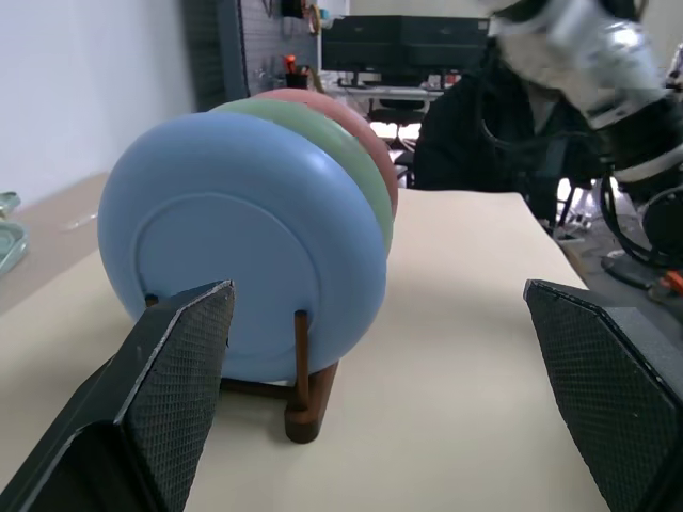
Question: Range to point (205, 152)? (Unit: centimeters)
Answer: 21.2

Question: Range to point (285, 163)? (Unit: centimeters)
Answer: 21.0

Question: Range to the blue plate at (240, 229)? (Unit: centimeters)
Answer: 22.6

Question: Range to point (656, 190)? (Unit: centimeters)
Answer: 31.6

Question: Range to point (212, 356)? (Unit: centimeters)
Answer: 8.8

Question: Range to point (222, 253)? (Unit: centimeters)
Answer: 23.6

